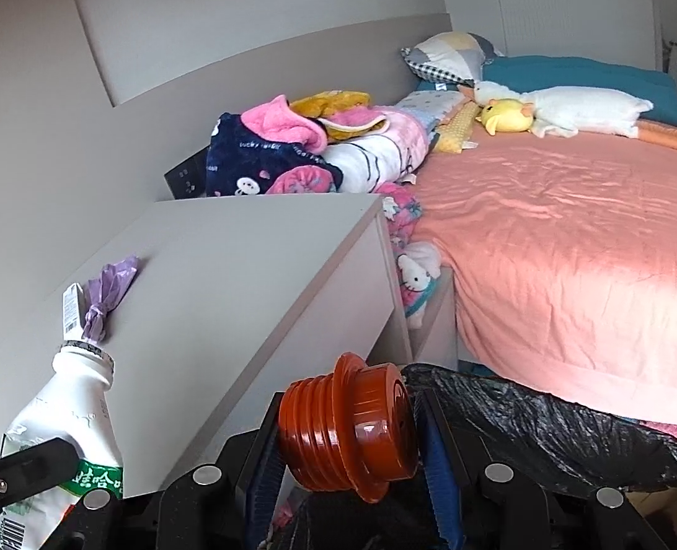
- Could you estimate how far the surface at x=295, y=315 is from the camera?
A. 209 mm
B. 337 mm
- B. 337 mm
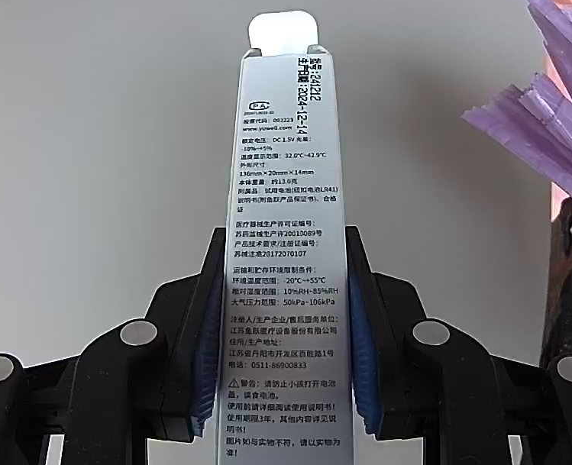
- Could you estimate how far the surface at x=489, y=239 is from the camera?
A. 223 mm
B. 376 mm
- A. 223 mm
